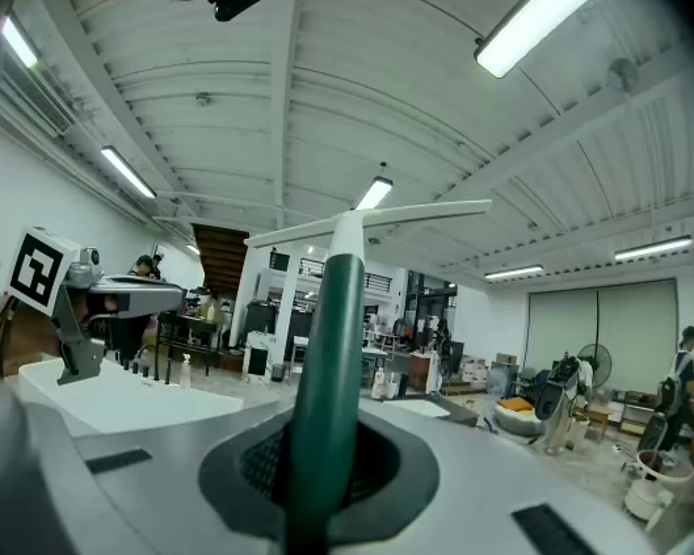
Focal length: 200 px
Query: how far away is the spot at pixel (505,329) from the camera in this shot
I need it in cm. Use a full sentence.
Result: Along the camera's viewing axis, the spot at pixel (505,329) is 428.7 centimetres out.
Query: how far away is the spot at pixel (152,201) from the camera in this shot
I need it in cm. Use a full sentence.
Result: Along the camera's viewing axis, the spot at pixel (152,201) is 274.1 centimetres out.
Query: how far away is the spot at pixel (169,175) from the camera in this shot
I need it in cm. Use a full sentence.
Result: Along the camera's viewing axis, the spot at pixel (169,175) is 205.5 centimetres out.
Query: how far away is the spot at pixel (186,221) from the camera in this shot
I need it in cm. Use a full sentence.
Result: Along the camera's viewing axis, the spot at pixel (186,221) is 313.9 centimetres out.
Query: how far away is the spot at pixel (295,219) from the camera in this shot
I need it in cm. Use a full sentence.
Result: Along the camera's viewing axis, the spot at pixel (295,219) is 354.2 centimetres out.
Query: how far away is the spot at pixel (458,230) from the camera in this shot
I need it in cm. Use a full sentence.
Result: Along the camera's viewing axis, the spot at pixel (458,230) is 301.6 centimetres out.
